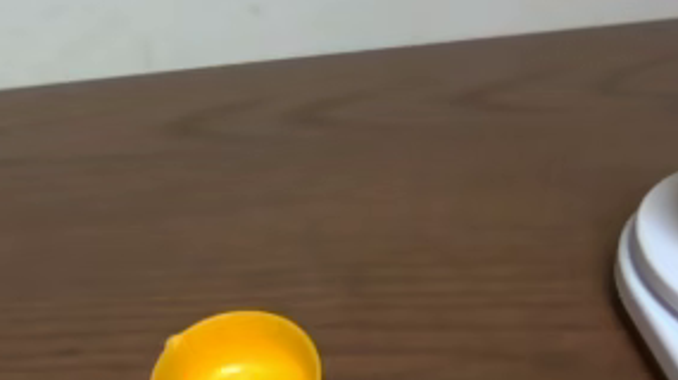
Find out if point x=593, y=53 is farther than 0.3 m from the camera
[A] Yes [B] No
A
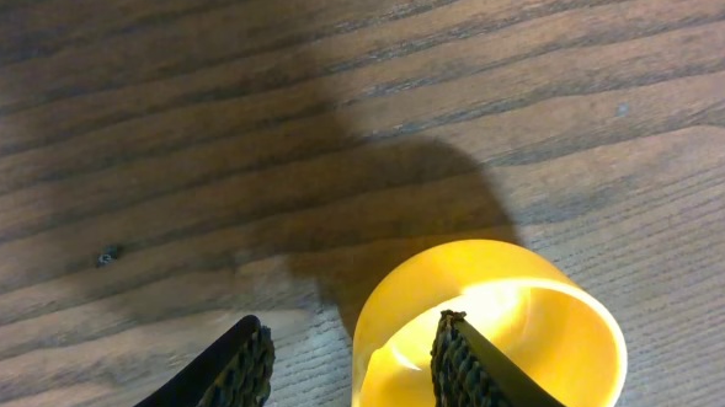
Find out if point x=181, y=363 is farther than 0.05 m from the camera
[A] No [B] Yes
B
